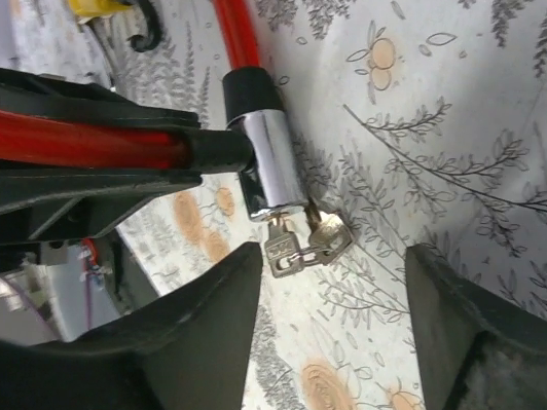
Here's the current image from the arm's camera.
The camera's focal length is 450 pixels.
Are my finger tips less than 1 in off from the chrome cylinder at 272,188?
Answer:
No.
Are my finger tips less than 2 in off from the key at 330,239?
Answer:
Yes.
